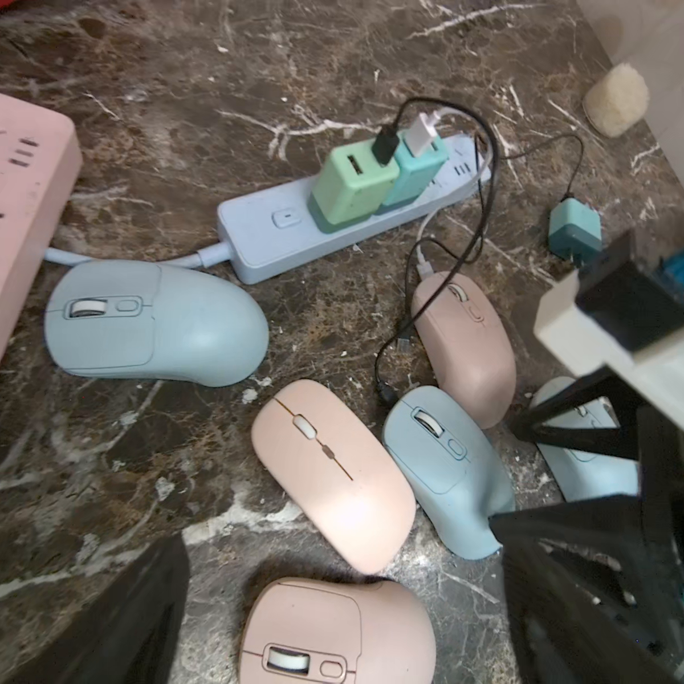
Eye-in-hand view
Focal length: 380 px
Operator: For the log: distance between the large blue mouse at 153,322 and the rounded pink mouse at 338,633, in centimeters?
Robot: Approx. 16.6 cm
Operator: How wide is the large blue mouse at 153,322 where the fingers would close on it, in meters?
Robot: Approx. 0.055 m
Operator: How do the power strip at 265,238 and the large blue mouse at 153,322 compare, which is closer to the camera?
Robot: The large blue mouse
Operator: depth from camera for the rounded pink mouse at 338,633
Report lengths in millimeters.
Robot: Approx. 182 mm
